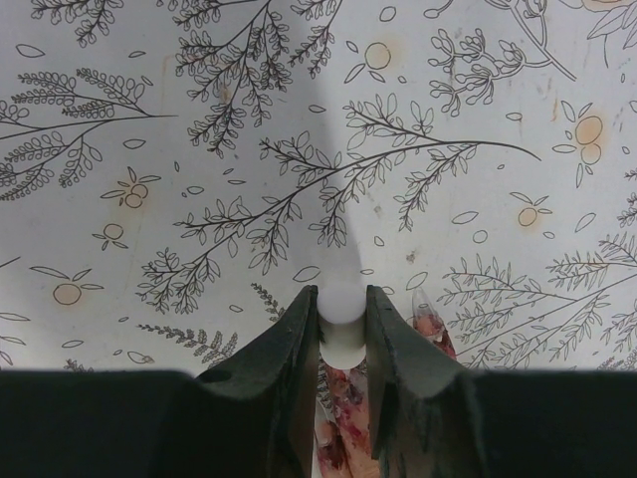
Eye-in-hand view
Operator: Pixel (182, 358) is how far from pixel (487, 309) (cm)? Answer in a sentence.
Robot: Pixel (487, 309) and pixel (182, 358) are 12.7 cm apart.
Operator: Could you estimate how far pixel (136, 83) is from the camera (cm)? Answer in a sentence.
Robot: Pixel (136, 83) sits 13.8 cm from the camera.
Operator: What's the range from the camera to pixel (10, 25) (cm)? Answer in a sentence.
Robot: The camera sees pixel (10, 25) at a depth of 12.9 cm.
Operator: Depth to pixel (294, 115), please. Use cm. Answer in a sentence.
Robot: In this image, the depth of pixel (294, 115) is roughly 14.8 cm.
Operator: What depth does the camera see pixel (487, 309) at (cm)? Answer in a sentence.
Robot: Looking through the camera, pixel (487, 309) is about 18.3 cm away.
Operator: Could you estimate how far pixel (182, 358) is from the camera (cm)? Answer in a sentence.
Robot: The estimated depth of pixel (182, 358) from the camera is 16.5 cm.
Operator: Would you say pixel (39, 210) sits under 30 cm away from the camera? Reply YES or NO.
Robot: YES
